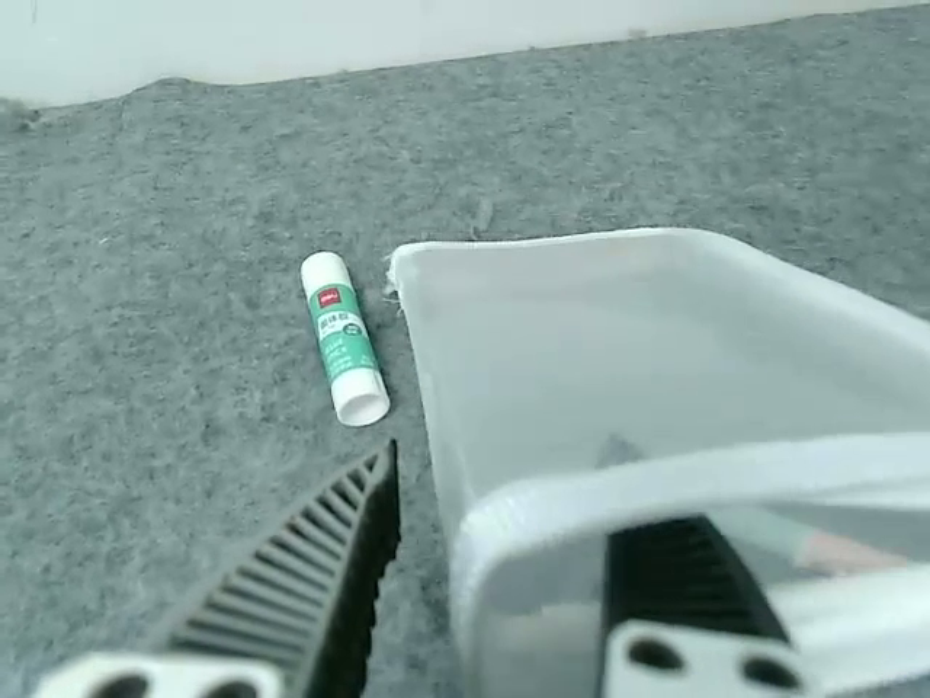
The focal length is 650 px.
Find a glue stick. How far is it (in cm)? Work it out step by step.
Position in the image: (345, 356)
Edge pixels: (319, 345), (368, 331)
Apparent size = sqrt((368 - 319)^2 + (345 - 331)^2) = 51 px
True size ≈ 2.2 cm
Distance from the camera = focal length * true size / apparent size = 650 * 2.2 / 51 = 28.0 cm
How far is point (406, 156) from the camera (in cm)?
39.0
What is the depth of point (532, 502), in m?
0.10
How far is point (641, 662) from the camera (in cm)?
7.0
